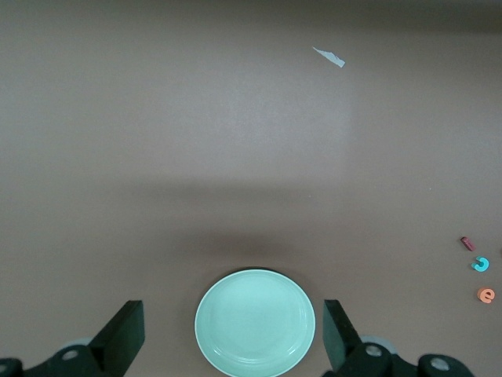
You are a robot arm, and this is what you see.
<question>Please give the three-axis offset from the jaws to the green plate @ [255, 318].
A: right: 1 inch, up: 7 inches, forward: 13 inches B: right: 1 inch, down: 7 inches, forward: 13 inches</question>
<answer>B</answer>
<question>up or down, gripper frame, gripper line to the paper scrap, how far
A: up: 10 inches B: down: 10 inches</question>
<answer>A</answer>
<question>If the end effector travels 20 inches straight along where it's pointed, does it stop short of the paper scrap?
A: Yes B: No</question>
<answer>B</answer>
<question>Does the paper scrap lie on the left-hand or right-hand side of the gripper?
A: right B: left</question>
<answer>A</answer>
